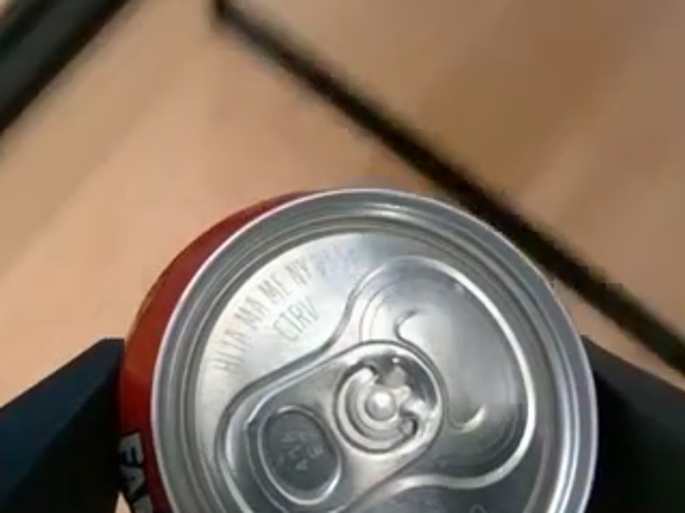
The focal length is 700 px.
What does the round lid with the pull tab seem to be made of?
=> It seems to be made of shiny silver metal, probably aluminum.
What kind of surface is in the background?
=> A smooth, light brown surface with dark lines
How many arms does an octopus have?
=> An octopus has eight arms.
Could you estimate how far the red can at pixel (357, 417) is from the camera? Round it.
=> about 0.08 m
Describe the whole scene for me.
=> A drink can with red sides is seen from above, with its silver top and unopened pull tab facing the camera. Dark gripper parts are on both sides of it. Behind it is a blurry, light brown surface crossed by a dark diagonal line.
